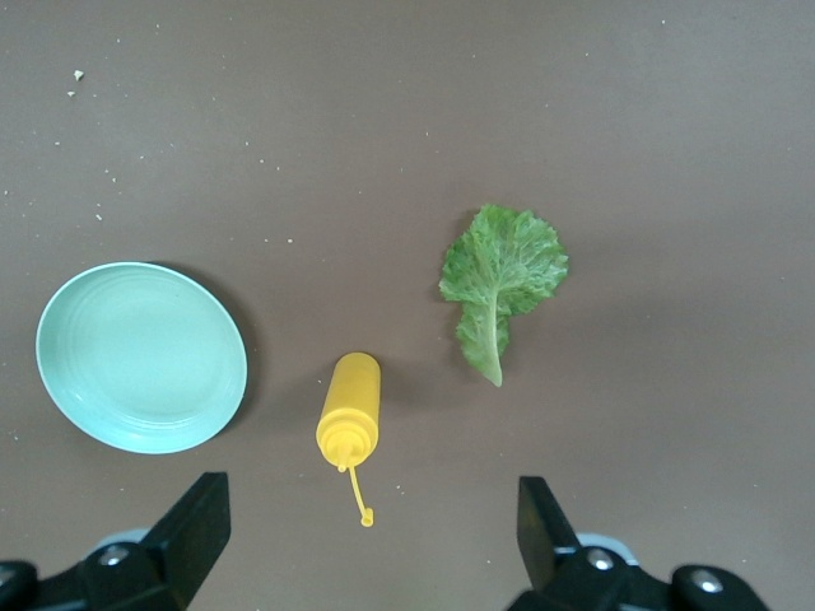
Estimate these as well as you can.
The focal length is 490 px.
object width the mint-green plate (cm) ... 19.6
which farther the mint-green plate or the mustard bottle ... mint-green plate
the lettuce leaf depth (cm) ... 47.1
